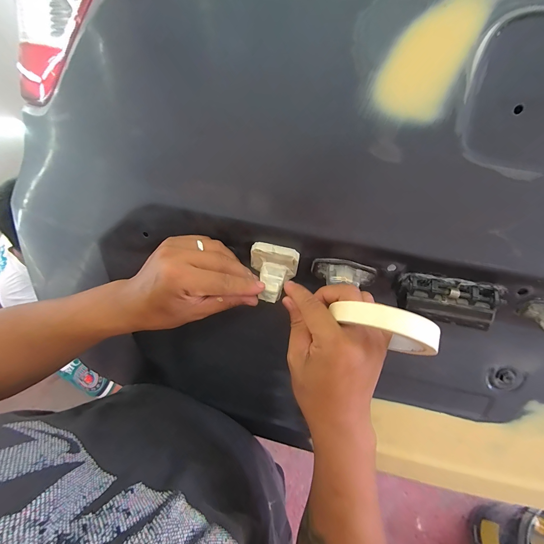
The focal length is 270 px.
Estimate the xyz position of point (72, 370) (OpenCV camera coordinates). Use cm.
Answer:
(-80.9, 39.8, 108.4)

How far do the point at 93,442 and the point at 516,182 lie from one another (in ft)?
1.44

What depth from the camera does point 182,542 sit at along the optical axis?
0.19 metres

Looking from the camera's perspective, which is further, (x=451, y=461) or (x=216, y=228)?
(x=451, y=461)

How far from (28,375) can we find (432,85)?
0.48 m

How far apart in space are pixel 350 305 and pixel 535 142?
0.632 feet

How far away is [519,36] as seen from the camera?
0.19 m

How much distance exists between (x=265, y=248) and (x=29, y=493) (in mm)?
258

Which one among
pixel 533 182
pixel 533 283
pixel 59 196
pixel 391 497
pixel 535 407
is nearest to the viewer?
pixel 533 182

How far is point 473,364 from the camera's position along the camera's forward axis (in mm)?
326

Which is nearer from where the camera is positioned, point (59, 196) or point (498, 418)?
point (498, 418)

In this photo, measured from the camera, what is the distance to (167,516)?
201 mm

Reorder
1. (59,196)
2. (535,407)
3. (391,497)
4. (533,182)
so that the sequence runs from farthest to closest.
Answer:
(391,497), (59,196), (535,407), (533,182)

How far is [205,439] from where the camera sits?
312mm

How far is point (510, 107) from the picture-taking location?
0.20 meters

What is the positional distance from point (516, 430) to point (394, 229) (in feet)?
1.03

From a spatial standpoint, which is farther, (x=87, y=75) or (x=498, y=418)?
(x=498, y=418)

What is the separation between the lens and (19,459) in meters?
0.19

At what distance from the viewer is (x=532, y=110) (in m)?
0.20

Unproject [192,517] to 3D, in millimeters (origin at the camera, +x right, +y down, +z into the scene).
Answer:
(-64, 197, 213)

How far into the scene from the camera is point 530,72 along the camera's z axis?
0.20 m

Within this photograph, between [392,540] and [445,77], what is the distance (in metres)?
1.55

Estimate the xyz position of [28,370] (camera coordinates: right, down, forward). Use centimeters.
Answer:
(-26.7, 10.8, 29.3)
